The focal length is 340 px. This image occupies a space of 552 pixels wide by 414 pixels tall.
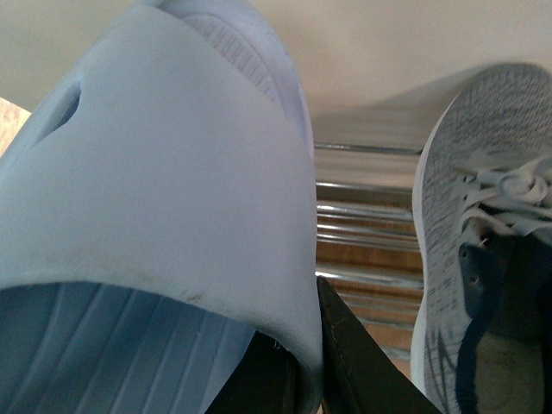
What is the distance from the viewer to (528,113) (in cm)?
21.9

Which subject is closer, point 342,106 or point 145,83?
point 145,83

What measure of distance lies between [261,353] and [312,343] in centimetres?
1.1

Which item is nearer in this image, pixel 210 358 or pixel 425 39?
pixel 210 358

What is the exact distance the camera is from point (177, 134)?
70 mm

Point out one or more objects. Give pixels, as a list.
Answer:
- rack rods (362,216)
- grey sneaker (483,260)

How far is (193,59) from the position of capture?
0.086 metres

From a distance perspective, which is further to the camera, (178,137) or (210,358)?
(210,358)

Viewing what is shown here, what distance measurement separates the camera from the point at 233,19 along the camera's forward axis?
0.407 feet

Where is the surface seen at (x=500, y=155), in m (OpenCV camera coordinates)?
(0.141, -0.035, 0.214)

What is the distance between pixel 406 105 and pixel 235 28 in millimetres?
217

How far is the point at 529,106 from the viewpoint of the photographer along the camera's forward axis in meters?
0.220

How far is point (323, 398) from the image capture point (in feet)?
0.248

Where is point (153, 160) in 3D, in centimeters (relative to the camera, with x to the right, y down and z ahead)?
(-2.3, -0.9, 6.5)

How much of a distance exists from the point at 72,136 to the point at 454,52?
25.1 cm

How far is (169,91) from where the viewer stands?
76 millimetres

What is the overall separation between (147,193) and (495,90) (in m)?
0.256

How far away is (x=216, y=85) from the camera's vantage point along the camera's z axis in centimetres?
8.4
